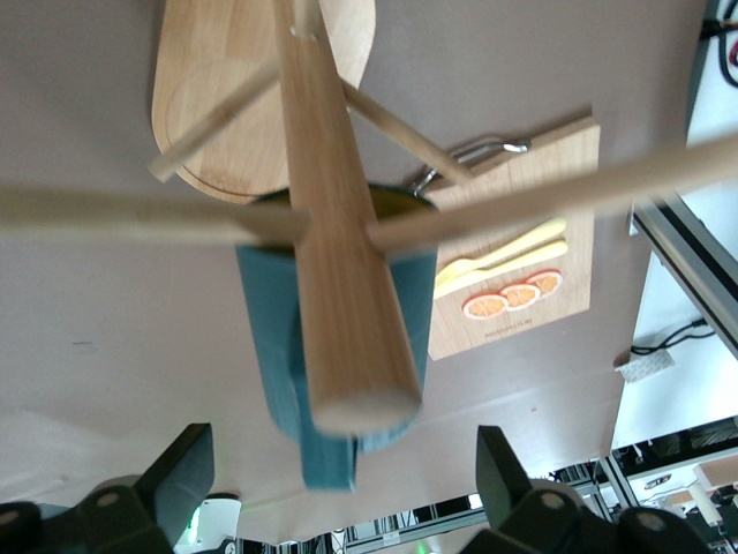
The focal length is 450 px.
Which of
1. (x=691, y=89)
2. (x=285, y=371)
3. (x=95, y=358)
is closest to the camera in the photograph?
(x=285, y=371)

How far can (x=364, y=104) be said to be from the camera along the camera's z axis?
0.705 ft

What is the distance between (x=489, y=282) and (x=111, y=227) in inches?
19.61

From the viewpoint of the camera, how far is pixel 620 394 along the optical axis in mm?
1014

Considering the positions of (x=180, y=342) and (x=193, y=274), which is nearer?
(x=193, y=274)

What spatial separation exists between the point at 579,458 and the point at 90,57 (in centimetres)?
158.0

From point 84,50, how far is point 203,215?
0.275 metres

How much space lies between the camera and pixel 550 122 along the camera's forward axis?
0.400 m

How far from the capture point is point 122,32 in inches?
11.24

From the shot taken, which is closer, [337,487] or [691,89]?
[337,487]

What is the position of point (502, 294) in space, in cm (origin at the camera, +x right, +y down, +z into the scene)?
(16.4, 1.6, 56.6)

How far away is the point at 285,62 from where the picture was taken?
0.592 feet

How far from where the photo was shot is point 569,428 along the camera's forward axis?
1.149 m

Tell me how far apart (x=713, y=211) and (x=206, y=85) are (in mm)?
587

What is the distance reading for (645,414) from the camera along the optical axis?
117.8 cm

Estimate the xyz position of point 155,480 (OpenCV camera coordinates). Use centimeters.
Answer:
(-5.7, 5.2, 11.6)

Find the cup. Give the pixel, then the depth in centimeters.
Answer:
[278, 347], 15.0 centimeters

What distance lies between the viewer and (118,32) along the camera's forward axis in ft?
0.935
